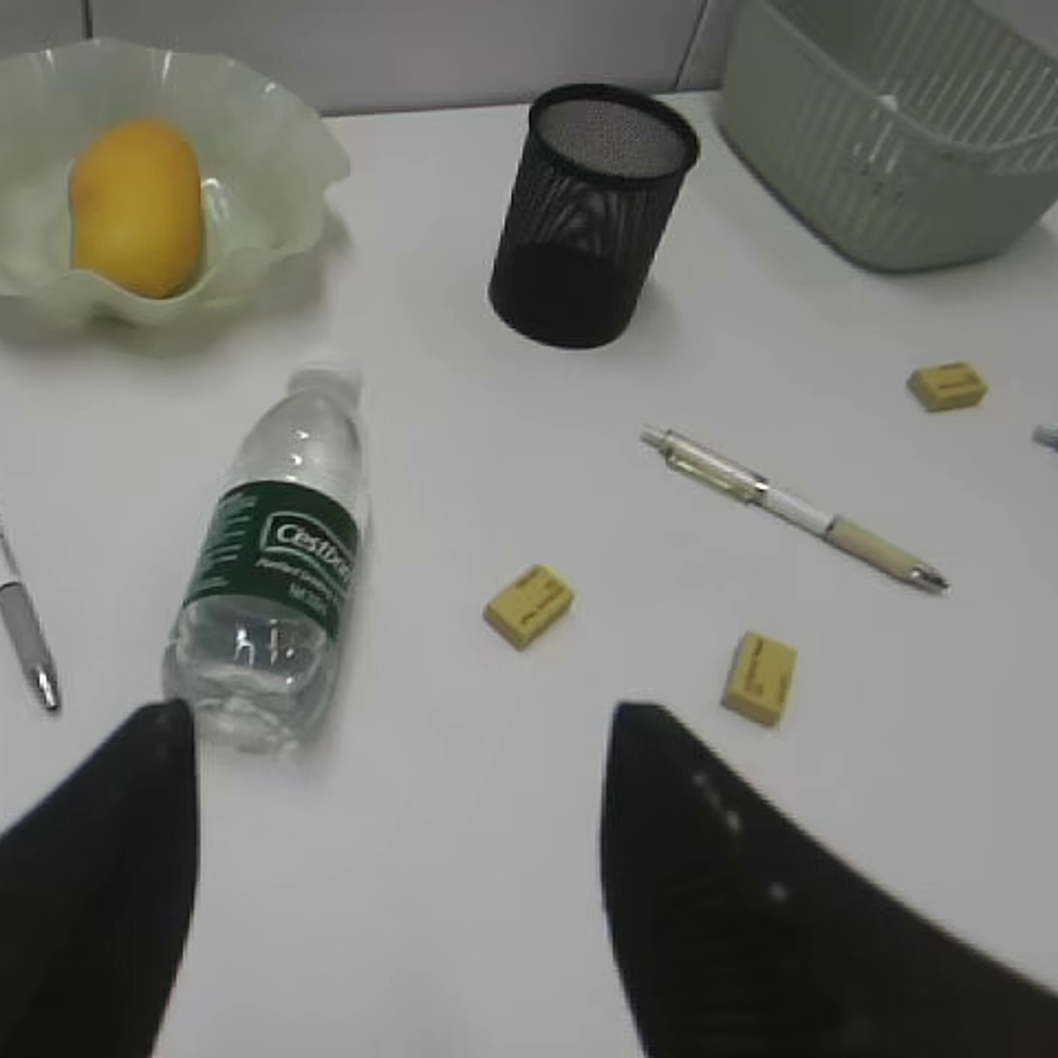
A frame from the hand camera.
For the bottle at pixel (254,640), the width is 5.4 centimeters.
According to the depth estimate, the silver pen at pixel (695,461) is 49.7 centimeters from the camera.
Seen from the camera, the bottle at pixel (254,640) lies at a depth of 36.0 centimeters.
